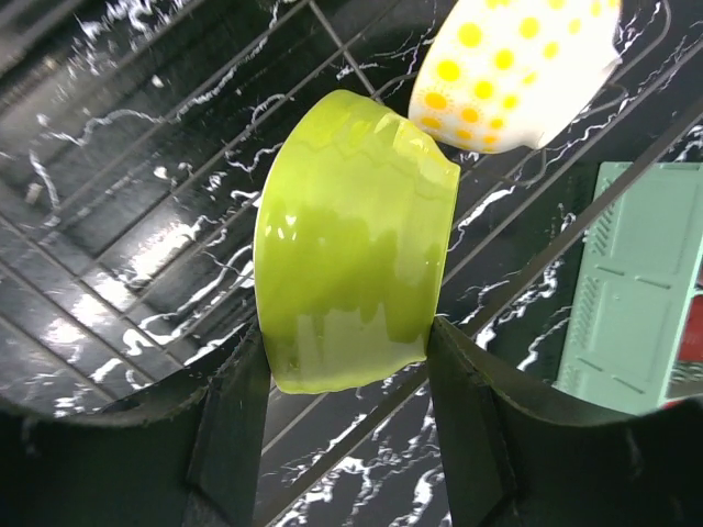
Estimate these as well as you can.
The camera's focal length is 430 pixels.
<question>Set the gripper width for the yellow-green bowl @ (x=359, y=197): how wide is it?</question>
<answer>Probably around 5.3 centimeters.</answer>
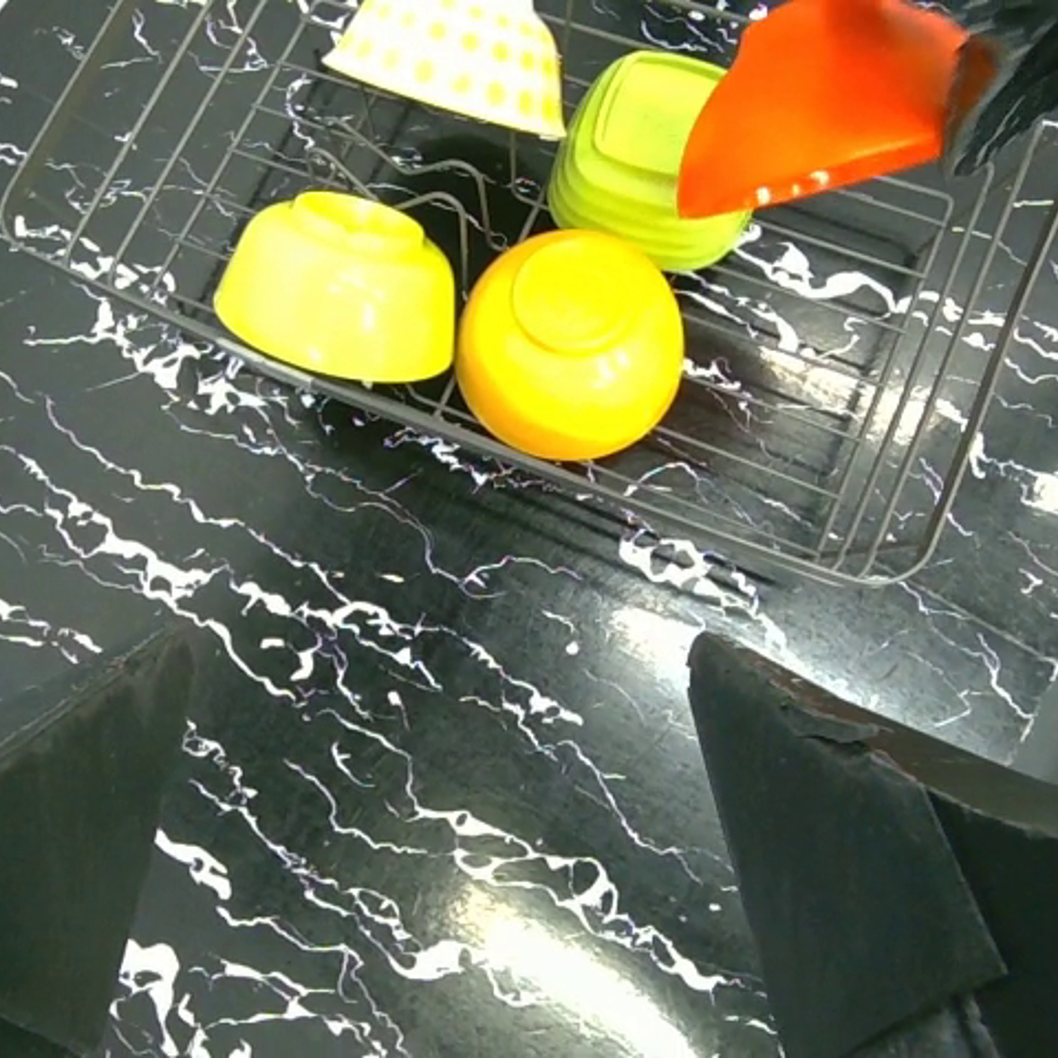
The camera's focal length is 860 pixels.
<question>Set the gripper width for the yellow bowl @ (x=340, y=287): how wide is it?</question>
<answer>Probably around 9.9 centimeters.</answer>
